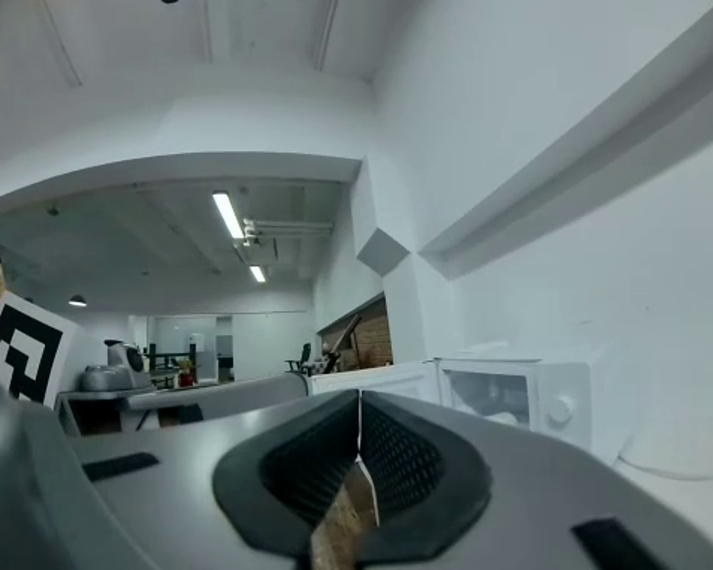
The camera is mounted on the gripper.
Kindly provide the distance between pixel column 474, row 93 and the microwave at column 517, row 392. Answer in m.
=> 1.045
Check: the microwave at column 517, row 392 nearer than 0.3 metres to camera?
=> no
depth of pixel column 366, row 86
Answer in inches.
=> 60.1
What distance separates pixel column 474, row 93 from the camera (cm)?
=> 59.8
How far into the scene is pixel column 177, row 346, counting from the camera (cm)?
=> 399.9
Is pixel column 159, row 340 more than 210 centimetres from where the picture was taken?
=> yes
